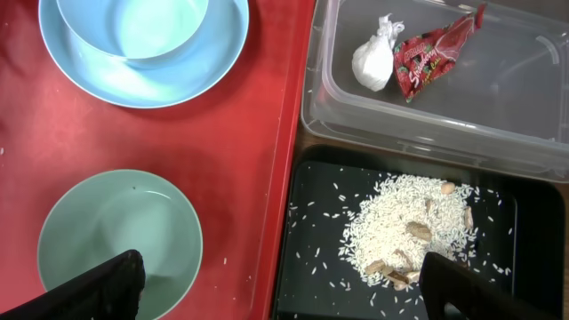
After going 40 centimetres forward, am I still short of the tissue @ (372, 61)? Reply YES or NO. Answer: NO
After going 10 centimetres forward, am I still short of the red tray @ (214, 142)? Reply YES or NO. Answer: YES
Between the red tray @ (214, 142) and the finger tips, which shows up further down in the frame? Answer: the finger tips
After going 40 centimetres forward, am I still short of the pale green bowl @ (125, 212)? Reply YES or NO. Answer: NO
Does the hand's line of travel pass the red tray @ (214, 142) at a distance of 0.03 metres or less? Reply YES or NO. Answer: NO
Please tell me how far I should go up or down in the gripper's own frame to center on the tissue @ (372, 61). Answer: up: 4.2 centimetres
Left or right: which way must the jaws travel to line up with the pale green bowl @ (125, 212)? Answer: left
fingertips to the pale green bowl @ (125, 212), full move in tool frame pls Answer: left: 14.2 centimetres, then down: 8.0 centimetres, then forward: 14.4 centimetres
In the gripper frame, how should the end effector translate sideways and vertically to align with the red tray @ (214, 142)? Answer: left: 6.6 centimetres, then down: 3.1 centimetres
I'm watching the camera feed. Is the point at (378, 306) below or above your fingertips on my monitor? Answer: below
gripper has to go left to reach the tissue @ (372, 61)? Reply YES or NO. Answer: NO
